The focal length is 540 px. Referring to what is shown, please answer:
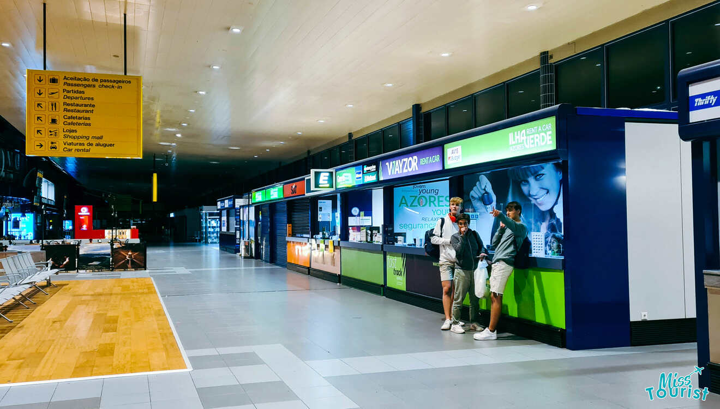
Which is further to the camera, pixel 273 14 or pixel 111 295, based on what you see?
pixel 111 295

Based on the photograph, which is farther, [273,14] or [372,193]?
[372,193]

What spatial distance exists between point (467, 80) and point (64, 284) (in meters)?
10.2

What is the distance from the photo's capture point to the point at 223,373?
498 cm

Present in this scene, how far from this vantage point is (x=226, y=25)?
6.85 meters

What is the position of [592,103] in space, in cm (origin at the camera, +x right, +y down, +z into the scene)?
(324, -141, 751)

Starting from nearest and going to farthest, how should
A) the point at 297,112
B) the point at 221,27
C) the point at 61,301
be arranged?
the point at 221,27
the point at 61,301
the point at 297,112

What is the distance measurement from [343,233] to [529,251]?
6.56 meters

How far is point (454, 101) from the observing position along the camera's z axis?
1049 cm

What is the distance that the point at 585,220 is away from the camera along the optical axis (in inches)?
240

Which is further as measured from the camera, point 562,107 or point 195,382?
point 562,107

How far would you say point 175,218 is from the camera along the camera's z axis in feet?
190

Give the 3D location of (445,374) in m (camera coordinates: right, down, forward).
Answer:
(0.79, 1.57, 4.96)

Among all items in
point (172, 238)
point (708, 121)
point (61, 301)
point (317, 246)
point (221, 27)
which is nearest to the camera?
point (708, 121)

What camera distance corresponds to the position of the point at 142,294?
10695 millimetres

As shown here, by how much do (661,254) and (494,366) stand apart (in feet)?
8.57

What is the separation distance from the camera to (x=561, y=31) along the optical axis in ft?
23.1

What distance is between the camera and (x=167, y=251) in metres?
28.4

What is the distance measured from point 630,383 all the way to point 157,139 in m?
14.1

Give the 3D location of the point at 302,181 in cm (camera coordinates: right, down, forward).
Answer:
(-161, -65, 1509)

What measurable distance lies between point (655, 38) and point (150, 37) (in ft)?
21.2

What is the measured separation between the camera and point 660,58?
6512mm

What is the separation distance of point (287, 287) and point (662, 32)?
28.2 feet
